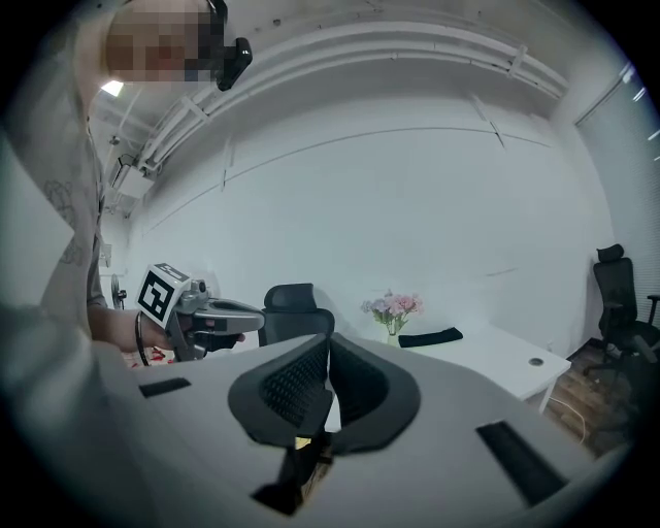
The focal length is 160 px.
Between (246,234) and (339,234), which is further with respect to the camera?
(246,234)

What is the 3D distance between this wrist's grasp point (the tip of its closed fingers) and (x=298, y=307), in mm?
811

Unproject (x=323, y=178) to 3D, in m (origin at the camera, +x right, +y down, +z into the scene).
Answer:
(-0.056, -0.546, 0.974)

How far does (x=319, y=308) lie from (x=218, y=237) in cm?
107.8

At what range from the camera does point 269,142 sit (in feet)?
3.599

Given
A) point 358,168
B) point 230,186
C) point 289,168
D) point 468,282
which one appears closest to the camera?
point 468,282

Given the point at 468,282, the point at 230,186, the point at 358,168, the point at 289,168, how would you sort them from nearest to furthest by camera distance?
the point at 468,282, the point at 358,168, the point at 289,168, the point at 230,186

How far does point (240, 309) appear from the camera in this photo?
23.4 centimetres

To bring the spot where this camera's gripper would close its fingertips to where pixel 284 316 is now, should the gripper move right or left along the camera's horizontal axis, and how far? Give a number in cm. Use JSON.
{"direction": "left", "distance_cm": 27.8}

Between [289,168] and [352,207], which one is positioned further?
[289,168]

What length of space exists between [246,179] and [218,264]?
2.476 ft

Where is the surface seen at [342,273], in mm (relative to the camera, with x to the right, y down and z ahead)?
(67, 79, 918)

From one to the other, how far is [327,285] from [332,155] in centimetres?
88.7

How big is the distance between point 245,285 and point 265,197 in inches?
26.50

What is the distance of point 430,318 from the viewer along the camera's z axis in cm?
78.3

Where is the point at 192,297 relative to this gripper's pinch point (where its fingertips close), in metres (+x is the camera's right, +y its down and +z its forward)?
(-0.215, 0.006, 0.090)

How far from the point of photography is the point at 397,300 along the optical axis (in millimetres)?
588

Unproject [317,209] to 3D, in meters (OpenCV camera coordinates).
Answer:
(-0.093, -0.325, 0.972)

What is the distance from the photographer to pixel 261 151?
3.646 feet

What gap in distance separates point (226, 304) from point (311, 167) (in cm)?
105.3

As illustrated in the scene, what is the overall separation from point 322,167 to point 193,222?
1423 mm

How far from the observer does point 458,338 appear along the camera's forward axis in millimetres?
635

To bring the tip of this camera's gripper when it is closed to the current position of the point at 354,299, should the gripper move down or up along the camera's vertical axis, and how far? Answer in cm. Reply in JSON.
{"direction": "down", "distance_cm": 17.8}

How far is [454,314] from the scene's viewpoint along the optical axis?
0.749 metres

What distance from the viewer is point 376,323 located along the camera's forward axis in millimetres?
857

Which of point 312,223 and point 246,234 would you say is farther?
point 246,234

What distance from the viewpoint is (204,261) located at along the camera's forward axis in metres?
1.205
